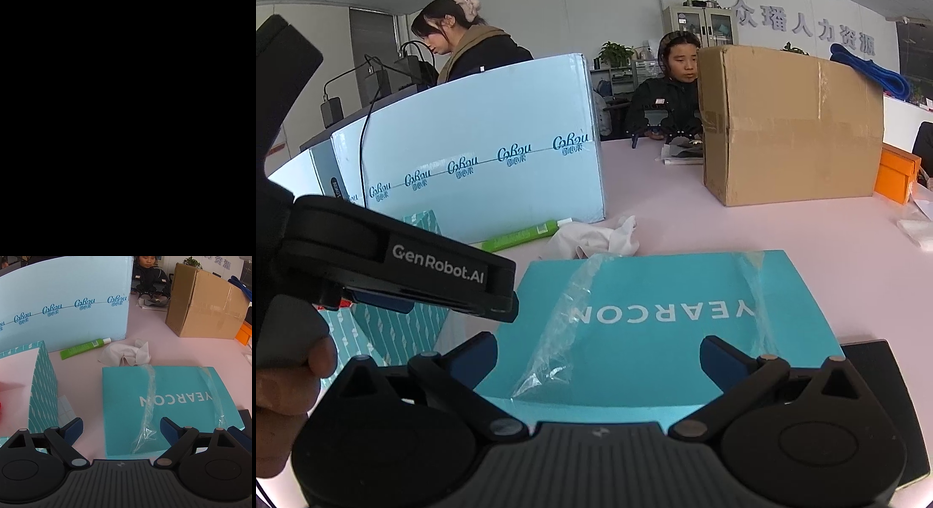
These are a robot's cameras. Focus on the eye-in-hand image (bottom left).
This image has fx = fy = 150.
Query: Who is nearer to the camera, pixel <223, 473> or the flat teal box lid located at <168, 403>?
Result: Pixel <223, 473>.
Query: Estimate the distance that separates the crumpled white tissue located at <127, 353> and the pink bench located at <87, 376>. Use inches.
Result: 4.9 in.
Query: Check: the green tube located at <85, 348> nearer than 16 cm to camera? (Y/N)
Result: N.
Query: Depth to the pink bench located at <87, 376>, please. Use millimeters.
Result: 341 mm.
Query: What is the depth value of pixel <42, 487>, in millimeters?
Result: 38 mm.
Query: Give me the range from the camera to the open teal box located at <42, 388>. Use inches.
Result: 8.0 in.
